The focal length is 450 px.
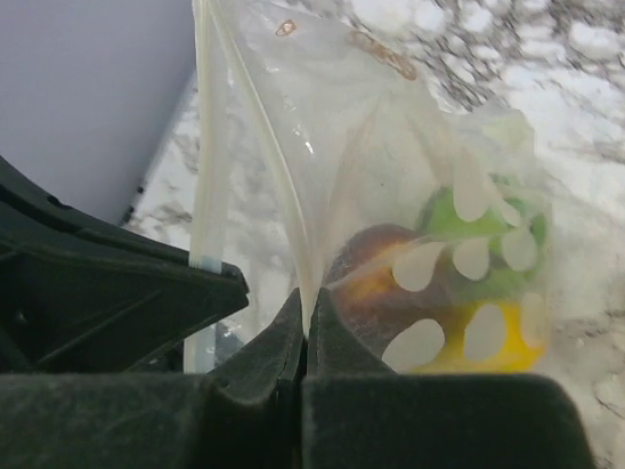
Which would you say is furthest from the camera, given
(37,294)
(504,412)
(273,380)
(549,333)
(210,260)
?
(549,333)

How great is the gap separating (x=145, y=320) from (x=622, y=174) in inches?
12.12

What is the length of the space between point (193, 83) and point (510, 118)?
380 mm

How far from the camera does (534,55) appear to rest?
335 millimetres

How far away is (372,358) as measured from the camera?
0.09 meters

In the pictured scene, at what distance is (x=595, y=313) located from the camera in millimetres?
289

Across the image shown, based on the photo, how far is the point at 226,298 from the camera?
18.7cm

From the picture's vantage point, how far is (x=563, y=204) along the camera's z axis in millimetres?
310

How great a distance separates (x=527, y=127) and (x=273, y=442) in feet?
1.12

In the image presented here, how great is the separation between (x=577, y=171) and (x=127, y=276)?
298mm

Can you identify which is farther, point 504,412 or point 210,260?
point 210,260

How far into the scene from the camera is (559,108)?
320mm

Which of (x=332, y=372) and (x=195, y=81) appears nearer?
(x=332, y=372)

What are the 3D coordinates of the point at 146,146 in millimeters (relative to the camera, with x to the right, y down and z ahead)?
(-220, -116, 603)

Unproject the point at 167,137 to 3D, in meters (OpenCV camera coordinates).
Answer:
(-0.183, -0.122, 0.571)

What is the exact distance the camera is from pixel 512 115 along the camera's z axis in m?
0.34

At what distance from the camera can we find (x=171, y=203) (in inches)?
21.15

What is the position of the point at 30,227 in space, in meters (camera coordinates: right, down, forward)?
(-0.093, -0.002, 0.151)

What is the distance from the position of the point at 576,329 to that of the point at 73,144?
548 millimetres

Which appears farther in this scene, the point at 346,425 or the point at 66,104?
the point at 66,104

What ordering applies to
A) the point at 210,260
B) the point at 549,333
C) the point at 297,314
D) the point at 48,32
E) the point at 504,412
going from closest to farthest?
the point at 504,412 < the point at 297,314 < the point at 210,260 < the point at 549,333 < the point at 48,32

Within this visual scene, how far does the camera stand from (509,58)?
345mm
